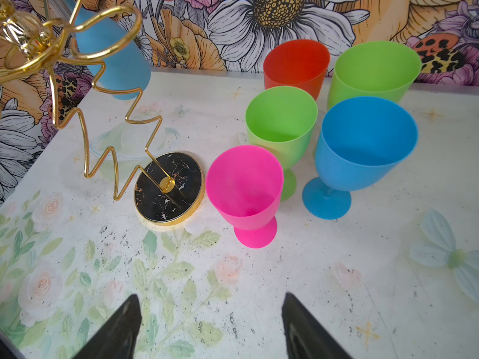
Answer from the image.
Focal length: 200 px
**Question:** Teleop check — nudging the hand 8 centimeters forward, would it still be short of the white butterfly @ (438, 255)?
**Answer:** Yes

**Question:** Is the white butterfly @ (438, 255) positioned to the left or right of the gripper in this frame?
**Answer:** Right

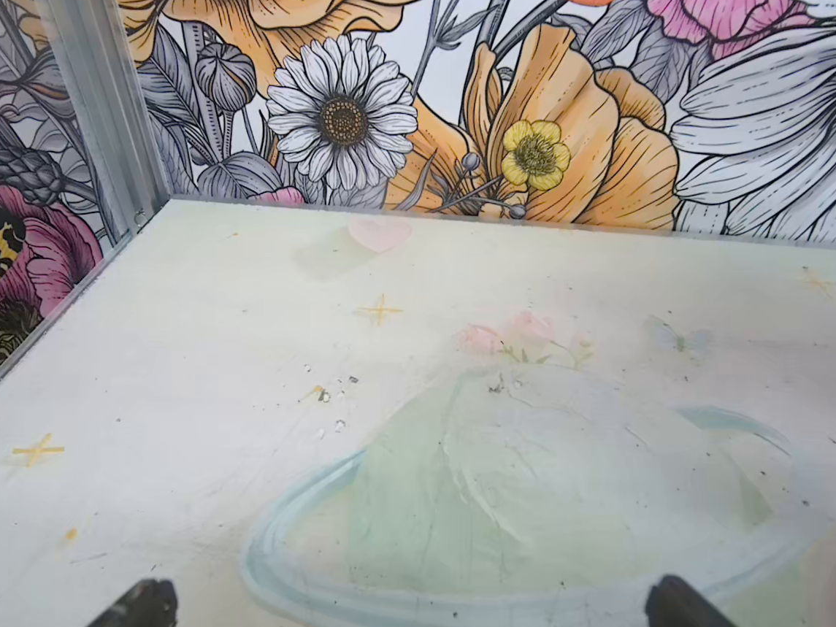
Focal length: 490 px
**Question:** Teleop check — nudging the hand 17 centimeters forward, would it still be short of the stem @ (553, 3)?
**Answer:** Yes

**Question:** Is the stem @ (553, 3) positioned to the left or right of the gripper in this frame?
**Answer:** Right

